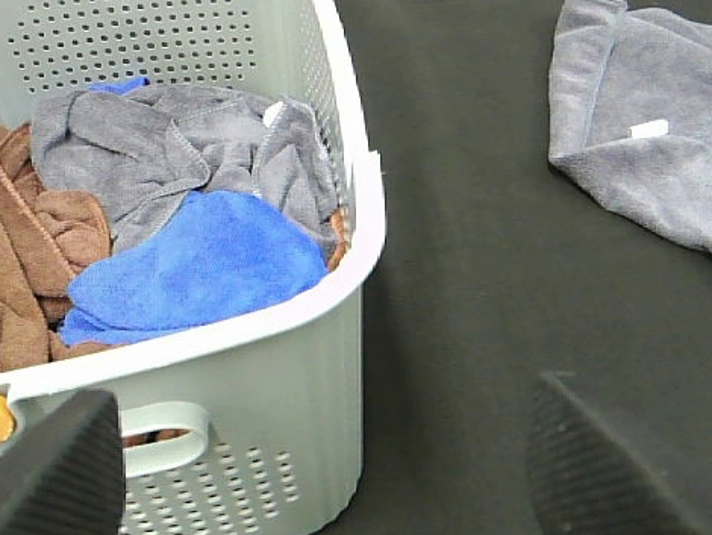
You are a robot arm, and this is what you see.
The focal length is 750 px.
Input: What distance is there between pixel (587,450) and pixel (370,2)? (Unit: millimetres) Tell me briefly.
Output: Pixel (370,2) lies at a distance from pixel (587,450) of about 665 millimetres.
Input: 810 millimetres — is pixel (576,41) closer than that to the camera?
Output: yes
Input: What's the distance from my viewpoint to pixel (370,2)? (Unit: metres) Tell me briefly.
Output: Measured from the camera, pixel (370,2) is 0.706 metres away.
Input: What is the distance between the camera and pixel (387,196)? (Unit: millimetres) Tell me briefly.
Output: In this image, the depth of pixel (387,196) is roughly 532 millimetres.
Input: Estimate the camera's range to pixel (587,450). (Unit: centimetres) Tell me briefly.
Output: The range from the camera to pixel (587,450) is 10.1 centimetres.
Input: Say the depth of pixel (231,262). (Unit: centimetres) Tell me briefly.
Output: Pixel (231,262) appears at a camera distance of 41.6 centimetres.
